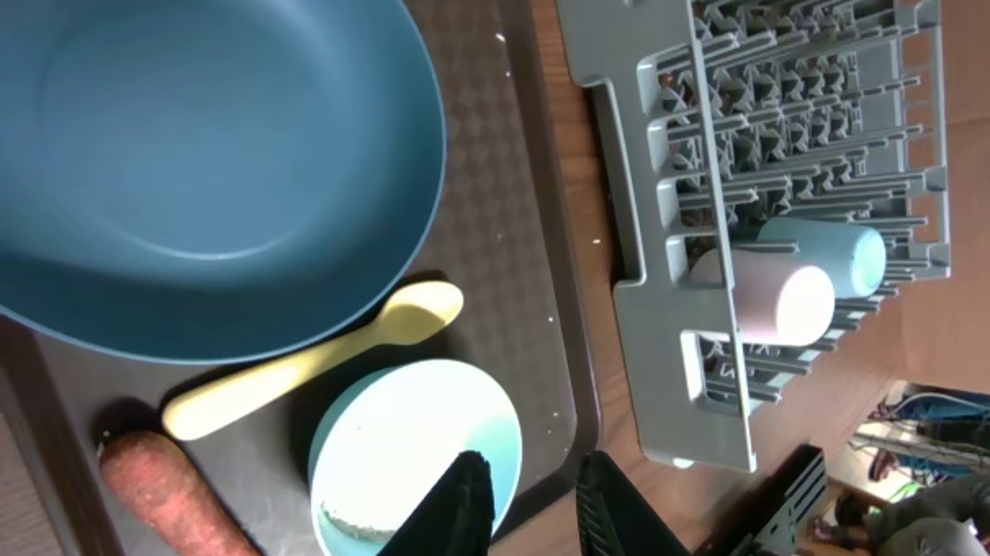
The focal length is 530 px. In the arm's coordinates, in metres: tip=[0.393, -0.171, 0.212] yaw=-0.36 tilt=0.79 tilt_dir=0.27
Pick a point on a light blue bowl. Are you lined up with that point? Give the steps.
Light blue bowl: at (427, 411)
Going straight down, the gripper lands at: (277, 360)
Error right in the picture ≈ 0.092 m
Error up in the picture ≈ -0.043 m
Picture right, in the arm's axes = (cos(yaw), sin(yaw)) = (cos(-0.36), sin(-0.36)) = (0.936, -0.352)
Picture up, in the arm's axes = (-sin(yaw), cos(yaw)) = (0.352, 0.936)
Move = error right * picture right + error up * picture up = 0.092 * (0.936, -0.352) + (-0.043) * (0.352, 0.936) = (0.071, -0.073) m
New position = tip + move = (0.393, -0.171) + (0.071, -0.073) = (0.464, -0.244) m
Distance to move = sqrt(0.071^2 + (-0.073)^2) = 0.102 m
Lined up (within 0.02 m)? 0.102 >= 0.02, so no
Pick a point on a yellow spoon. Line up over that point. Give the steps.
Yellow spoon: at (423, 304)
Going straight down, the gripper lands at: (277, 360)
Error right in the picture ≈ 0.088 m
Error up in the picture ≈ 0.019 m
Picture right, in the arm's axes = (cos(yaw), sin(yaw)) = (cos(-0.36), sin(-0.36)) = (0.936, -0.352)
Picture up, in the arm's axes = (-sin(yaw), cos(yaw)) = (0.352, 0.936)
Move = error right * picture right + error up * picture up = 0.088 * (0.936, -0.352) + 0.019 * (0.352, 0.936) = (0.089, -0.013) m
New position = tip + move = (0.393, -0.171) + (0.089, -0.013) = (0.482, -0.184) m
Distance to move = sqrt(0.089^2 + (-0.013)^2) = 0.090 m
Lined up before moving (within 0.02 m)? 0.090 >= 0.02, so no
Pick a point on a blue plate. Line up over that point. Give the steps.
Blue plate: at (223, 141)
Going straight down, the gripper lands at: (277, 360)
Error right in the picture ≈ -0.013 m
Error up in the picture ≈ 0.099 m
Picture right, in the arm's axes = (cos(yaw), sin(yaw)) = (cos(-0.36), sin(-0.36)) = (0.936, -0.352)
Picture up, in the arm's axes = (-sin(yaw), cos(yaw)) = (0.352, 0.936)
Move = error right * picture right + error up * picture up = -0.013 * (0.936, -0.352) + 0.099 * (0.352, 0.936) = (0.023, 0.097) m
New position = tip + move = (0.393, -0.171) + (0.023, 0.097) = (0.416, -0.074) m
Distance to move = sqrt(0.023^2 + 0.097^2) = 0.100 m
Lined up before moving (within 0.02 m)? 0.100 >= 0.02, so no
